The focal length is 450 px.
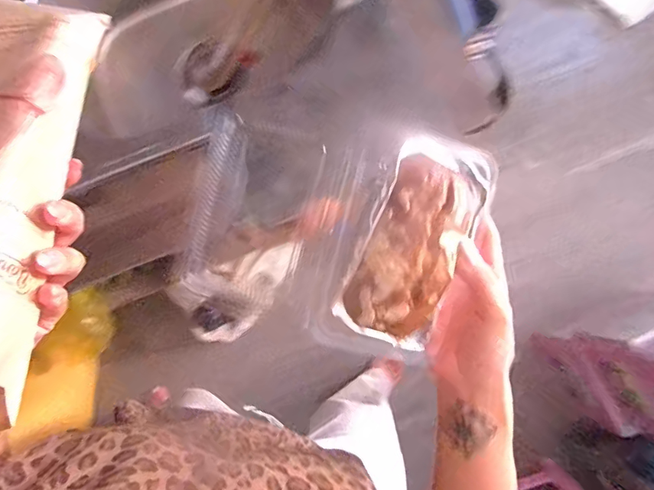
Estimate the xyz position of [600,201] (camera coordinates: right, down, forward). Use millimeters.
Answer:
(752, -125, 1337)

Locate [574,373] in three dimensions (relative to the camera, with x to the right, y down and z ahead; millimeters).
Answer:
(585, 305, 1161)

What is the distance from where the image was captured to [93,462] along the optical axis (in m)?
0.27

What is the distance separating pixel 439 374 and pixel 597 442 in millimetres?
954

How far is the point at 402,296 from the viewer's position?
299mm

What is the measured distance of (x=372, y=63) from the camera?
0.57 m

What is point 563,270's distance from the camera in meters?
1.41

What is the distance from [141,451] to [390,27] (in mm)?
514

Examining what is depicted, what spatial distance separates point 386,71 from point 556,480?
105.3cm

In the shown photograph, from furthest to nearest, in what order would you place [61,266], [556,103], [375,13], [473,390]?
[556,103] → [375,13] → [473,390] → [61,266]

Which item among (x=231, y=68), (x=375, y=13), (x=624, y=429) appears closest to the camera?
(x=375, y=13)

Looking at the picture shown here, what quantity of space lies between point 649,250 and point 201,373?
124.0 cm

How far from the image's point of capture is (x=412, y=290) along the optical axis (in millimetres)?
298

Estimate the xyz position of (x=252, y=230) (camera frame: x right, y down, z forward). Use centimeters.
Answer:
(-19.6, -3.9, 114.7)

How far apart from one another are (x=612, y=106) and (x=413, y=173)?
4.175 feet

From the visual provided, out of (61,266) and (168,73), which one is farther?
(168,73)

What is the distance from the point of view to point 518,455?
49.19 inches

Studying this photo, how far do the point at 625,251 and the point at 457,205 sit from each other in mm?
1271

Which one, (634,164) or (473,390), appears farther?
(634,164)

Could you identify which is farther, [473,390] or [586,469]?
[586,469]

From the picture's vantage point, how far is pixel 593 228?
1359 millimetres

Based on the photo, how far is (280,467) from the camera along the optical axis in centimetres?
30.1

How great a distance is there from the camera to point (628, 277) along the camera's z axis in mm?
1344
